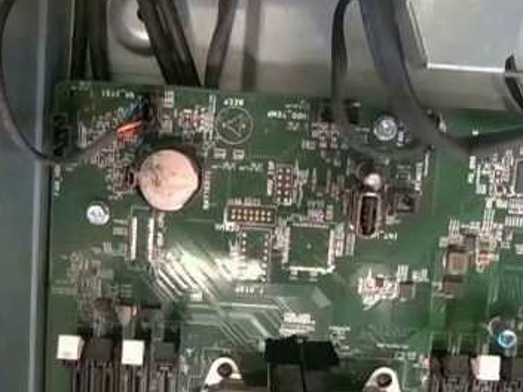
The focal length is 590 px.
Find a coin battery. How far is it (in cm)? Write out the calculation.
Position in the image: (168, 179)
Edge pixels: (147, 157), (190, 200)
Span in the image = sqrt((190 - 147)^2 + (200 - 157)^2) = 61 px
Real span: about 2.0 cm
Distance from the camera = focal length * real span / span in the image = 590 * 2.0 / 61 = 19.3 cm
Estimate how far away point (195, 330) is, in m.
0.206
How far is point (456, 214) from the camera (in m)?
0.203
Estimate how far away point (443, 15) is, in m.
0.114
